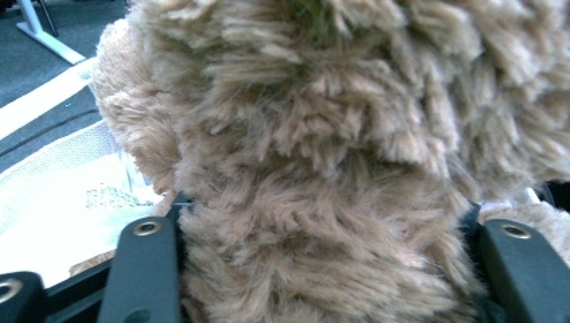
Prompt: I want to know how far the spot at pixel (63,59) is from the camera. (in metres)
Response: Roughly 1.479 m.

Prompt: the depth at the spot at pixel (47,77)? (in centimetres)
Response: Roughly 138.4 cm.

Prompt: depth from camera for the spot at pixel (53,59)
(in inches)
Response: Roughly 58.3 in.

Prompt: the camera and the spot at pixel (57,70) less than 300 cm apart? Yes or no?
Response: Yes.

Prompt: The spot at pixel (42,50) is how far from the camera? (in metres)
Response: Roughly 1.513 m.

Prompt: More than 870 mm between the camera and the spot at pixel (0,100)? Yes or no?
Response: Yes.

